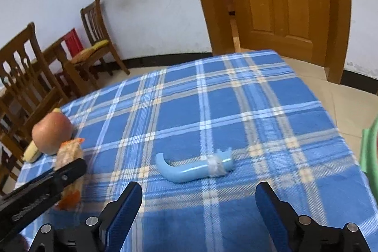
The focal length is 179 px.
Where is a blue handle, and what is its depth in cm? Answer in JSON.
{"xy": [194, 167], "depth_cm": 14.8}
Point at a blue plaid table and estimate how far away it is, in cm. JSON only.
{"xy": [262, 101], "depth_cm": 20.6}
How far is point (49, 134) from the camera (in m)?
0.20
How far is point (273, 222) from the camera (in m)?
0.08
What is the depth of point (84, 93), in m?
1.14
